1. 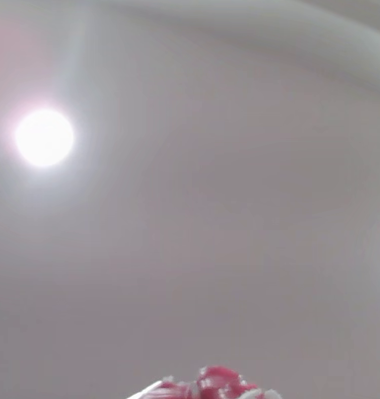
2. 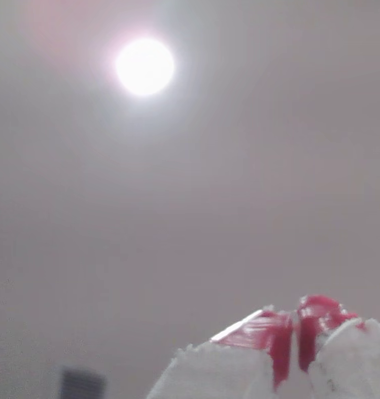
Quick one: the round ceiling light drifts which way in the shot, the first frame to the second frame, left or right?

right

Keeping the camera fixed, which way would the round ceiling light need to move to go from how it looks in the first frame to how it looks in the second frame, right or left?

right

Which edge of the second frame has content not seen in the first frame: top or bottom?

bottom

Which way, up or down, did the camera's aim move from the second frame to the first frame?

up

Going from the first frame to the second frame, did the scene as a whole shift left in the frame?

no

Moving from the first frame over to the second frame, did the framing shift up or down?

down

